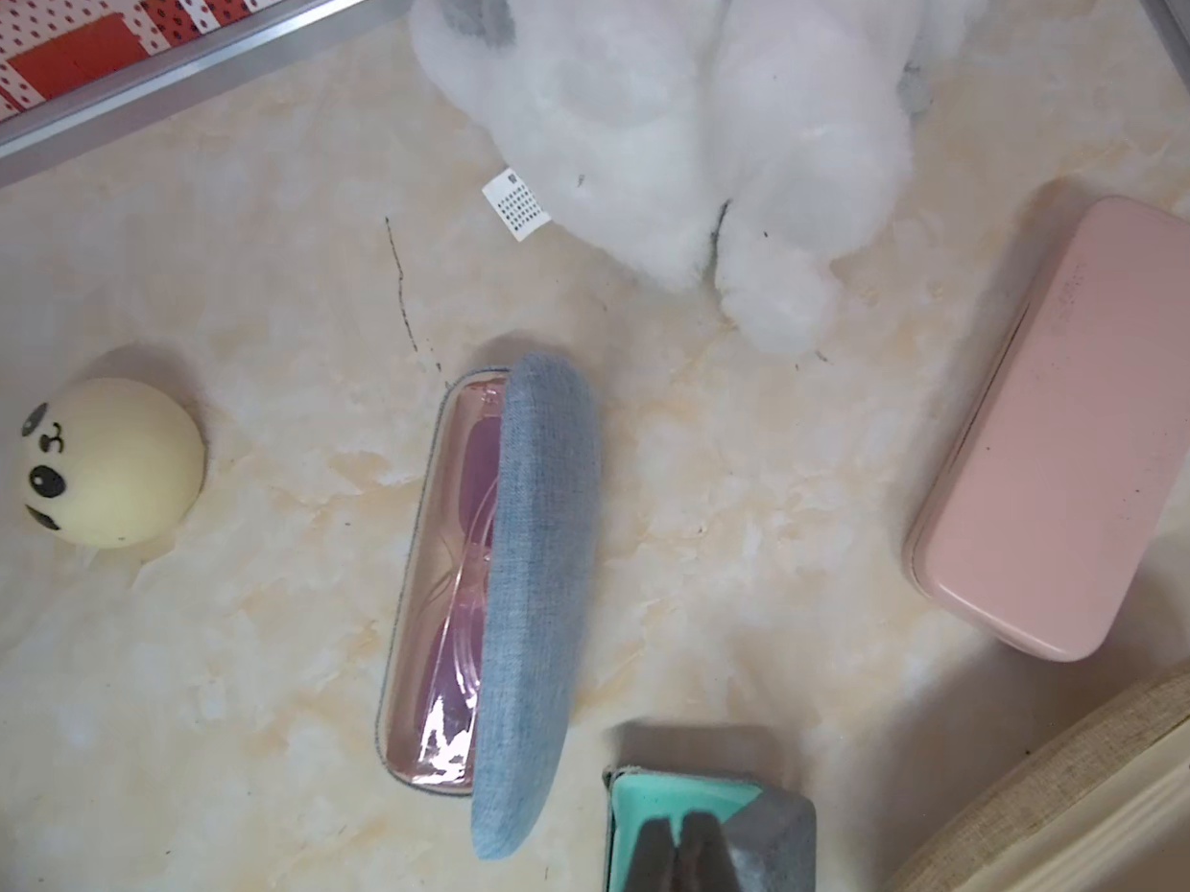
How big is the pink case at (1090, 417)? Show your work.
Physical size: about 17.3 cm
Opposite edges: (986, 626), (1188, 224)
Apparent size = sqrt((1188 - 986)^2 + (626 - 224)^2) = 450 px
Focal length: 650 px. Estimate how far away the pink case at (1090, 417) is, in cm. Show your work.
Depth = focal length * physical size / apparent size = 650 * 17.3 / 450 = 25.0 cm
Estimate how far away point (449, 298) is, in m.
0.31
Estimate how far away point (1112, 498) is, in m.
0.24
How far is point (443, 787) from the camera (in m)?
0.26
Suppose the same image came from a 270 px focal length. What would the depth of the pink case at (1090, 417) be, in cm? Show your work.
Depth = focal length * physical size / apparent size = 270 * 17.3 / 450 = 10.4 cm
